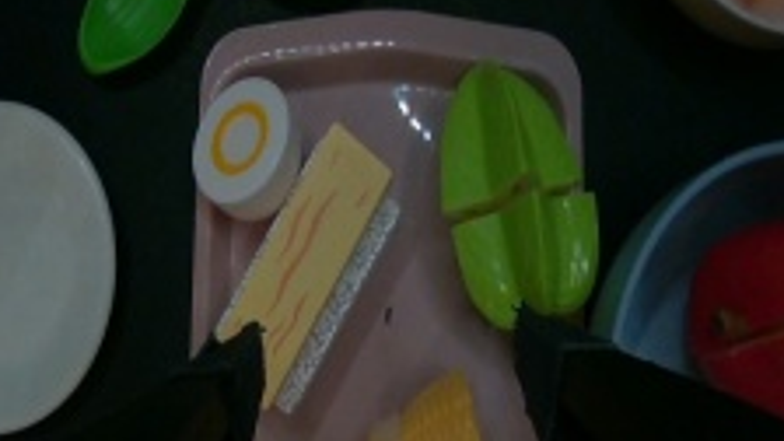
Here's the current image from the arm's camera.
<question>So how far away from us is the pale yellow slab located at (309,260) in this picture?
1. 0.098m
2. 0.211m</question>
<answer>2.</answer>
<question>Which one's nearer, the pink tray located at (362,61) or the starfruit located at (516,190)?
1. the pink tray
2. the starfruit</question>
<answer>2.</answer>
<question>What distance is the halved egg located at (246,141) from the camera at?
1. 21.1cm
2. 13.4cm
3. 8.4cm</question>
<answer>1.</answer>
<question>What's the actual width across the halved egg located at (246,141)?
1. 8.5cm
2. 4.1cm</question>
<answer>2.</answer>
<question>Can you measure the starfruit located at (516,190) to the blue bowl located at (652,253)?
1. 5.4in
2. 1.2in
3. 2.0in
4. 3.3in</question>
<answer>3.</answer>
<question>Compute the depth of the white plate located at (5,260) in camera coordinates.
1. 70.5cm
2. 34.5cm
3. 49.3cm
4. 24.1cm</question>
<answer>4.</answer>
